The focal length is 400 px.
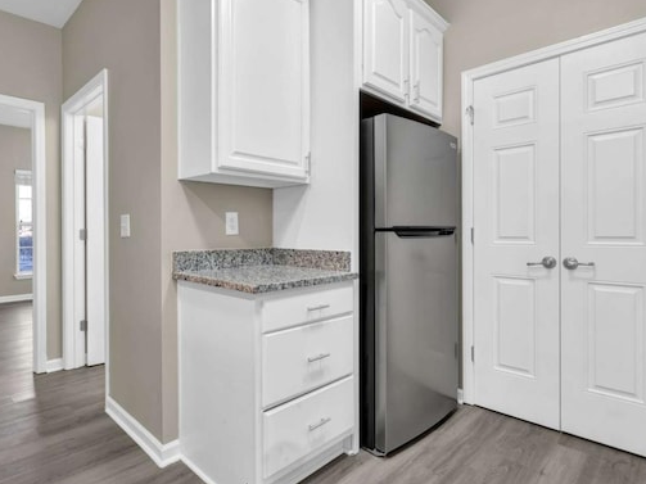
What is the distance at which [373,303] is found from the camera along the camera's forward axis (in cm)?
193

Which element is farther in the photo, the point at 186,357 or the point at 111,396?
the point at 111,396

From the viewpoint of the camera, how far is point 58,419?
2.20 m

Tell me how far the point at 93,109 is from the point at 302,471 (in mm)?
3041

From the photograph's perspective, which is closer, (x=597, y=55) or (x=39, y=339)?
(x=597, y=55)

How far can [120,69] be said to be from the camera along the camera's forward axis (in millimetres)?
2153

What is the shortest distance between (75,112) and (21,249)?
4.13 m

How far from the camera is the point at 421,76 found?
233cm

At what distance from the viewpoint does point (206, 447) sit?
5.66 ft

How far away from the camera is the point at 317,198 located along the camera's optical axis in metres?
2.02

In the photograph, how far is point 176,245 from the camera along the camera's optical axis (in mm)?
1839

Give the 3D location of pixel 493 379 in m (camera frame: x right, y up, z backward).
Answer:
(1.00, -0.81, -2.42)

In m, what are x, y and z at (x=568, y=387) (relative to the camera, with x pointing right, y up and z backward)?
(1.28, -0.76, -2.17)

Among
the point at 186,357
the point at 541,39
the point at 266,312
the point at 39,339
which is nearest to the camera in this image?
the point at 266,312

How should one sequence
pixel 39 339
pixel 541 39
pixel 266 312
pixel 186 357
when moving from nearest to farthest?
pixel 266 312 < pixel 186 357 < pixel 541 39 < pixel 39 339

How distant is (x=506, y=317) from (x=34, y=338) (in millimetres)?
3292

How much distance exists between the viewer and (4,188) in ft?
18.2

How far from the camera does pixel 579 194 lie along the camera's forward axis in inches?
82.7

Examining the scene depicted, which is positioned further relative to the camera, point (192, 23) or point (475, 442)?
point (475, 442)

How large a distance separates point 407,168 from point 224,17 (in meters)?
1.08

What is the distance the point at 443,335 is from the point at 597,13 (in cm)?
183

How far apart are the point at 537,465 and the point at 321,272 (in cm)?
133

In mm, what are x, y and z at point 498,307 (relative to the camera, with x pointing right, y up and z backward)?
(1025, -382, -2391)
